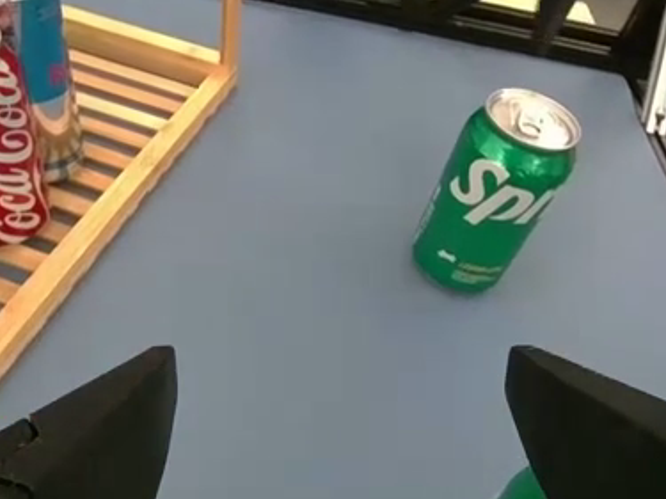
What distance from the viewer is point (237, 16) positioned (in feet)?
1.509

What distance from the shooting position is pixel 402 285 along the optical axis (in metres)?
0.393

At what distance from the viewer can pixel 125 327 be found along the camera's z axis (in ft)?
1.070

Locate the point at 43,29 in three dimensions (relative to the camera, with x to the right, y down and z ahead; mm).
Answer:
(-164, -125, 316)

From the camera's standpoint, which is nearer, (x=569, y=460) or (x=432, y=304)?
(x=569, y=460)

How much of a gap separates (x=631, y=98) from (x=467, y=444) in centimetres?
47.0

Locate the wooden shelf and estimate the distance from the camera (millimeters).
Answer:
(100, 229), 350 millimeters

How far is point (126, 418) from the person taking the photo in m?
0.078

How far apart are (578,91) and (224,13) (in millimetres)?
375

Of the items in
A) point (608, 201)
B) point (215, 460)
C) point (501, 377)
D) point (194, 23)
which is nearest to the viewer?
point (215, 460)

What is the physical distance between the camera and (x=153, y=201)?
40.1 centimetres

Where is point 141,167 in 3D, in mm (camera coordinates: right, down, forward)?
(-135, -57, 395)

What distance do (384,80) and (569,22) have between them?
0.811ft

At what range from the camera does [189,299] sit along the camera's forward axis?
35.0 cm

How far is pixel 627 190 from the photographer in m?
0.516

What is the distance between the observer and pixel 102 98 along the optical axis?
18.34 inches

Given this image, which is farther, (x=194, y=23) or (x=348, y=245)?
(x=194, y=23)

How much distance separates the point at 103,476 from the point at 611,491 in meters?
0.068
